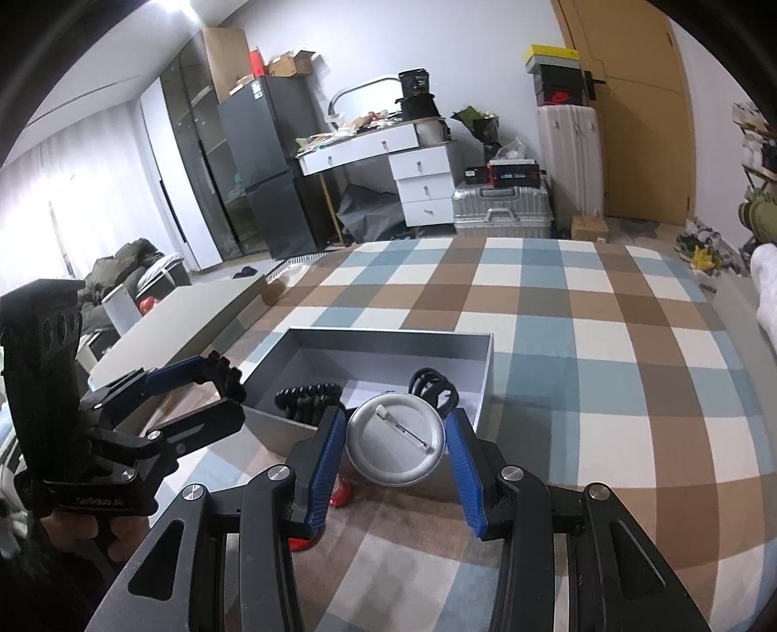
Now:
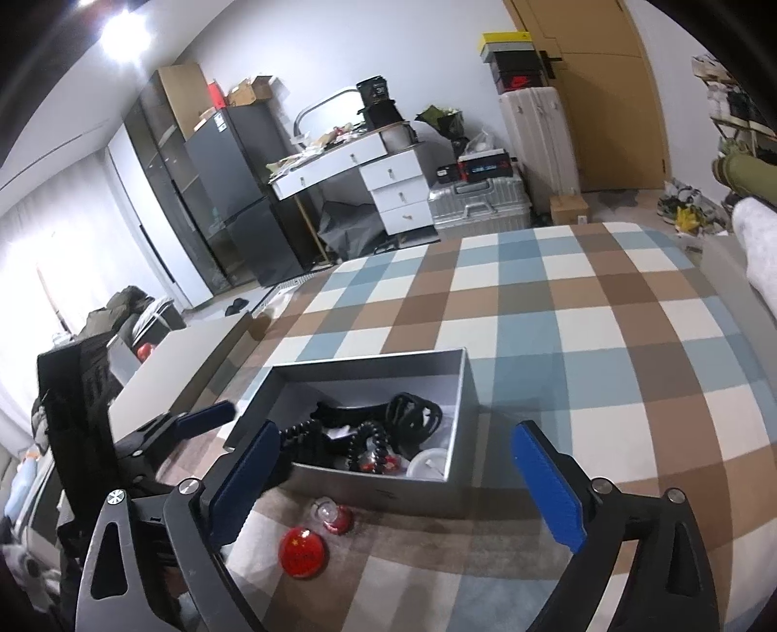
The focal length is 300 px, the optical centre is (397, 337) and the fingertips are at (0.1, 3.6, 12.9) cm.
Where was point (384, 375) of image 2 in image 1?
[403, 352]
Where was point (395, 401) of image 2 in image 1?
[414, 378]
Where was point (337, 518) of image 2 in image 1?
[337, 490]
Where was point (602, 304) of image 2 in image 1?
[617, 320]
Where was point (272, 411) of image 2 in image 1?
[283, 372]
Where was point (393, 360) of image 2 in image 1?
[416, 337]
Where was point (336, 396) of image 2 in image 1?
[349, 367]
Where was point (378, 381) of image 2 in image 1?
[396, 357]
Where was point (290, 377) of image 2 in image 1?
[305, 343]
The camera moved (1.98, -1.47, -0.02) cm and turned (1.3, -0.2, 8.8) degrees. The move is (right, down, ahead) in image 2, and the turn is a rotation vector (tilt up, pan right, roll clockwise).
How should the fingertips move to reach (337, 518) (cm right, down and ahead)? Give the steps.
In image 1: (337, 490)
Lens distortion: too large to triangulate
Depth by eye: about 18.5 cm
Right of the camera: about -4.3 cm
Down from the camera: about 13.0 cm
Offset = (right, down, depth) - fingertips = (-4.3, 13.0, 18.5) - (0.1, 3.6, 12.9) = (-4.4, 9.4, 5.6) cm
Would closing now pinch that exact spot? no
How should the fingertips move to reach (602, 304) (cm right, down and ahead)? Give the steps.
In image 1: (617, 320)
Lens distortion: too large to triangulate
Depth by eye: about 26.5 cm
Right of the camera: about 22.0 cm
Down from the camera: about -3.6 cm
Offset = (right, down, depth) - fingertips = (22.0, -3.6, 26.5) - (0.1, 3.6, 12.9) = (21.9, -7.2, 13.6) cm
Would closing now pinch that exact spot? no
